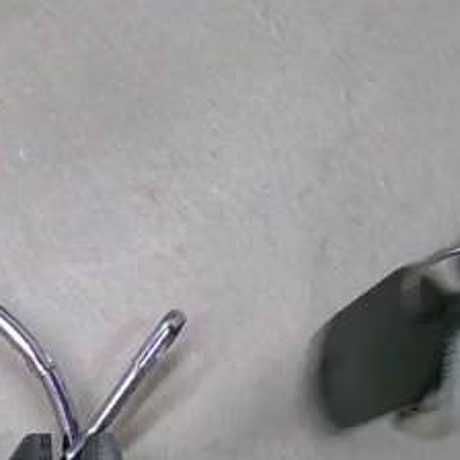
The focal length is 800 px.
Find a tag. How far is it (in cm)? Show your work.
Pixel: (380, 358)
Opposite edges: (370, 290), (398, 412)
Size in the image = sqrt((398 - 370)**2 + (412 - 290)**2) = 125 px
True size ~ 2.0 cm
Distance = focal length * true size / size in the image = 800 * 2.0 / 125 = 12.8 cm
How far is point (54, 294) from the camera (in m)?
0.17
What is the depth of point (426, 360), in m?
0.12
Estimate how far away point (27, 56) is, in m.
0.19
